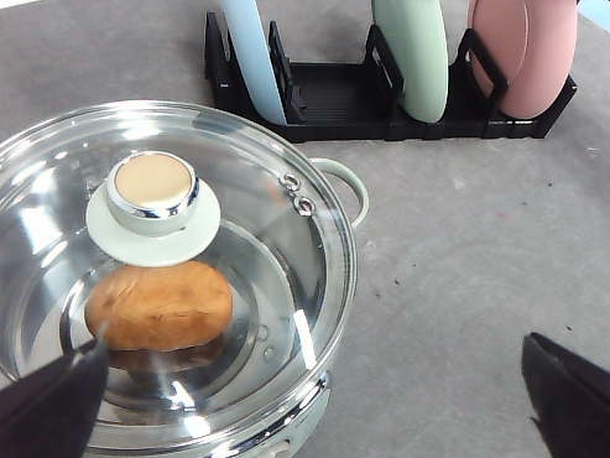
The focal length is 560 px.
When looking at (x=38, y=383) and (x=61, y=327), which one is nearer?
(x=38, y=383)

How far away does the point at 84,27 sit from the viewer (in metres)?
0.669

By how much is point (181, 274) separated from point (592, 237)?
45.5 centimetres

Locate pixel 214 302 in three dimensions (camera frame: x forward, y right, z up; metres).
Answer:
(0.372, -0.059, -0.048)

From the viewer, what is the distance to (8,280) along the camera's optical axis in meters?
0.365

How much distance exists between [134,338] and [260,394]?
106 millimetres

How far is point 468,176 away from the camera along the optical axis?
627 mm

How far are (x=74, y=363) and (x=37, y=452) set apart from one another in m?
0.013

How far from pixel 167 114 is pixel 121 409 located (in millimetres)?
205

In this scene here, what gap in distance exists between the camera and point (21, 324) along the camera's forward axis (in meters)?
0.385

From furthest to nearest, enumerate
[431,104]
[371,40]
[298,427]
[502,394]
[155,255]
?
[371,40]
[431,104]
[502,394]
[298,427]
[155,255]

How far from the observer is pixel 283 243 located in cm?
43.8

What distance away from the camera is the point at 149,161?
0.991 feet

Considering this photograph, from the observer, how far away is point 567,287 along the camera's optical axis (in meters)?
0.552

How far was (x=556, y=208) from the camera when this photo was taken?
2.032 feet

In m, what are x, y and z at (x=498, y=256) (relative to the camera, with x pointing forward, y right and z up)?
(0.562, 0.194, -0.028)

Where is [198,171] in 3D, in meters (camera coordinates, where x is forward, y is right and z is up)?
(0.427, -0.080, 0.044)

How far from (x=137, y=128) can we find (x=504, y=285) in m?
0.364

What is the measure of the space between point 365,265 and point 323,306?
18.9 centimetres

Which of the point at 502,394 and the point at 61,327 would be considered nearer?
the point at 61,327

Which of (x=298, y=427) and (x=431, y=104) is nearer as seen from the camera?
(x=298, y=427)

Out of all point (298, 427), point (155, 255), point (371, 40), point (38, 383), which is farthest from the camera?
point (371, 40)

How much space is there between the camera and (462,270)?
1.783ft
